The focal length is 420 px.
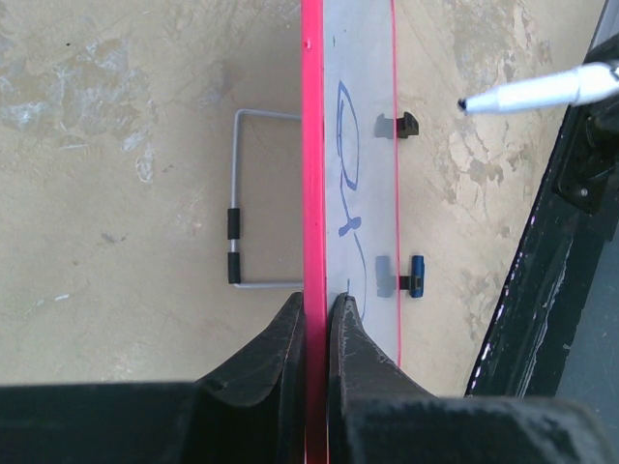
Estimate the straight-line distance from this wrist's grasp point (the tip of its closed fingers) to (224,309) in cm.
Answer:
22.3

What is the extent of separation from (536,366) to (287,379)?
0.46 metres

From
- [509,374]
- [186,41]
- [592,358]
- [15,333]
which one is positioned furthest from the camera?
[592,358]

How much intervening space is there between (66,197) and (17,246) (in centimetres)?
4.7

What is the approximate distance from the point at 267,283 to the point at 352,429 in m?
0.34

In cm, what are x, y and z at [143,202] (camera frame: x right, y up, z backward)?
(-13.1, 2.3, -34.1)

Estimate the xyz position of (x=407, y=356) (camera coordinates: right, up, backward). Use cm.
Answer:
(9.7, -12.2, -40.1)

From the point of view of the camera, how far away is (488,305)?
1.416ft

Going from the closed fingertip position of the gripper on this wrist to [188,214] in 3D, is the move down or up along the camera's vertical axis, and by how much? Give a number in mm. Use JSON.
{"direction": "up", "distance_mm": 40}

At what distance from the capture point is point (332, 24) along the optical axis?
13.4cm

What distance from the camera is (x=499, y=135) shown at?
44.8 centimetres

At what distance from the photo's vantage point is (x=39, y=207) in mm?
320

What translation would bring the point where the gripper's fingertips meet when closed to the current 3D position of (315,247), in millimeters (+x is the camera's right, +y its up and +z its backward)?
(-3, 21, 30)

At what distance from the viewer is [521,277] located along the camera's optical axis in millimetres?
443

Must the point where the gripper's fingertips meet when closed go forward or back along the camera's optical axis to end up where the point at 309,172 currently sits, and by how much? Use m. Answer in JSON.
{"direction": "back", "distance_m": 0.028}

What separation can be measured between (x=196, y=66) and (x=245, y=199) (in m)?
0.12

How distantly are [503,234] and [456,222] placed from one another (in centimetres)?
6.4

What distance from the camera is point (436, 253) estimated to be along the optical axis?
0.42 metres

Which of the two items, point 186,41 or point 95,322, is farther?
point 186,41

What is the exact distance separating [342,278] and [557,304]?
421 mm

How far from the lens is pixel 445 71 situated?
1.412 ft

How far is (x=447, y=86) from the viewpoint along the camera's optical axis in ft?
1.41

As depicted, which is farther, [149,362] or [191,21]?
[191,21]

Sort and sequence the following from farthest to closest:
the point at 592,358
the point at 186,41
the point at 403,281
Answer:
the point at 592,358 → the point at 403,281 → the point at 186,41

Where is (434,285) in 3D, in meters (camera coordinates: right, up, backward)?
(0.128, -0.055, -0.414)

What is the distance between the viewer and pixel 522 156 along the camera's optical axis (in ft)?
1.50

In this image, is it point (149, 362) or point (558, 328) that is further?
point (558, 328)
